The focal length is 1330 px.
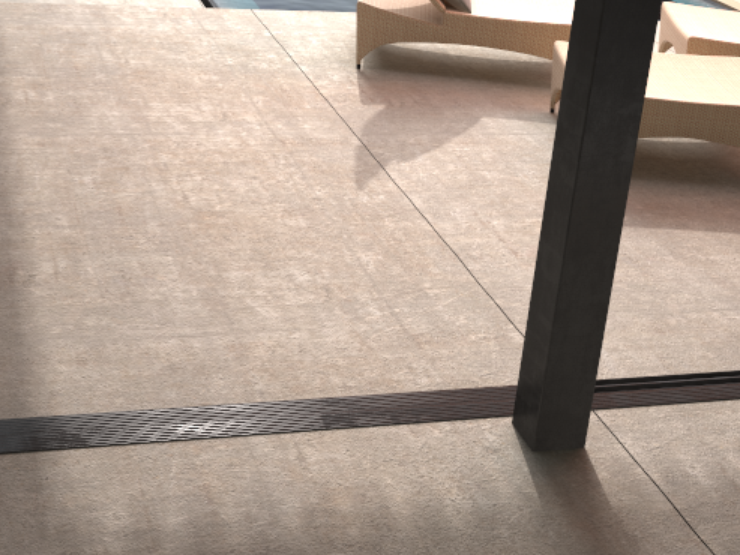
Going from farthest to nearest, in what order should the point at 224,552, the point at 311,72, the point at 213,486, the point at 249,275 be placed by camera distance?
the point at 311,72 > the point at 249,275 > the point at 213,486 > the point at 224,552

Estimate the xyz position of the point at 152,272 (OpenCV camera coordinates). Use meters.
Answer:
(-0.58, -0.02, 3.57)

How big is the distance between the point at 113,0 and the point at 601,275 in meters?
5.43

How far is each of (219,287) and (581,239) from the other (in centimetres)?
118

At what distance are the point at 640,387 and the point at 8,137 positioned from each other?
2333 mm

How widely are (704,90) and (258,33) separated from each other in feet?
7.07

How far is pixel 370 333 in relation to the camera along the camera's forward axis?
11.0 ft

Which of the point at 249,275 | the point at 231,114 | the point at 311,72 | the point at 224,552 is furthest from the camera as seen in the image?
the point at 311,72

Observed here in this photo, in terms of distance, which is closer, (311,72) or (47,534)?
(47,534)

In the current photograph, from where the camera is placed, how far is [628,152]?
263cm

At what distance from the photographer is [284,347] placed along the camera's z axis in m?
3.25

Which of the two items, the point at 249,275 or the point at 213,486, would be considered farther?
the point at 249,275

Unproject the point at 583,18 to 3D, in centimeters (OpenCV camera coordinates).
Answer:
(42, -51, 256)

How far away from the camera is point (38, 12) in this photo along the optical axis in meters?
5.96

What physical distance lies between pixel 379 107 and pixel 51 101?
124 cm

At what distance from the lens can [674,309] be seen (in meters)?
3.67

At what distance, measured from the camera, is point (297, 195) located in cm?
418

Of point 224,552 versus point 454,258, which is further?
point 454,258

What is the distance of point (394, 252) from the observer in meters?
3.84

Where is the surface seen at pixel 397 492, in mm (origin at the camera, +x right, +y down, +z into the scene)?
(55, 426, 2695)

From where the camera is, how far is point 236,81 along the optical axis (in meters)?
5.26

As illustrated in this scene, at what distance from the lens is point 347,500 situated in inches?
105

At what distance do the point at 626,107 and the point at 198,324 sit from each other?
127cm
